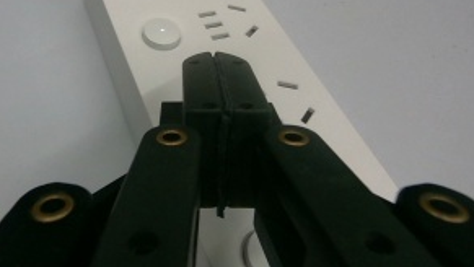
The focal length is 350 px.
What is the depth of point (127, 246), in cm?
4.9
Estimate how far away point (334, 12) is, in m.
0.217
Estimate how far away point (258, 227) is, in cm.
8.1
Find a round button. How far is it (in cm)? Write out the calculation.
Pixel: (162, 33)
Edge pixels: (142, 34), (179, 34)
Apparent size = 179 − 142 = 37 px
Physical size ≈ 1.4 cm
Depth = focal length × physical size / apparent size = 350 × 1.4 / 37 = 13.2 cm
